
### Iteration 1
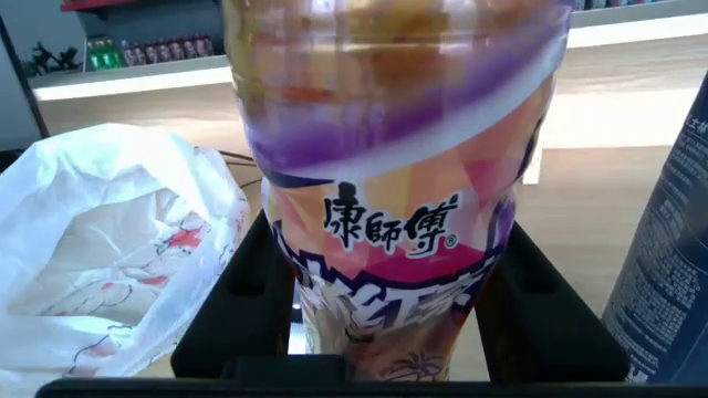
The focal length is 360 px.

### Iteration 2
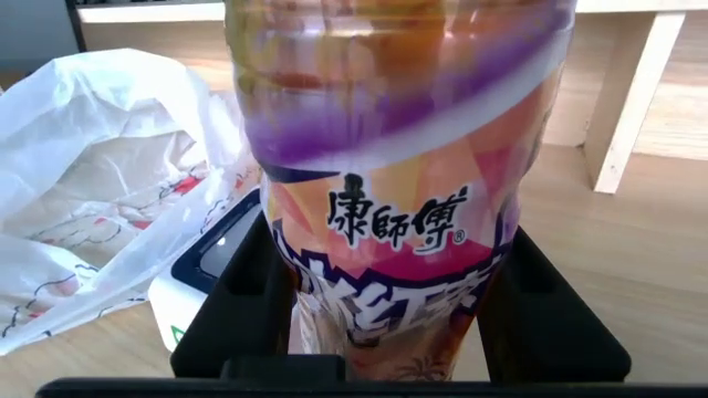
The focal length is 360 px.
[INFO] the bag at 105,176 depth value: 44 cm
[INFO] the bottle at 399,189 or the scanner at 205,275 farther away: The scanner
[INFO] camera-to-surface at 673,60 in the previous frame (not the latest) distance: 41 cm
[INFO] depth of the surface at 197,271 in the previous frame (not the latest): 34 cm
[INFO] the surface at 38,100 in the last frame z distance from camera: 39 cm
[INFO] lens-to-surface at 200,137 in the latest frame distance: 42 cm
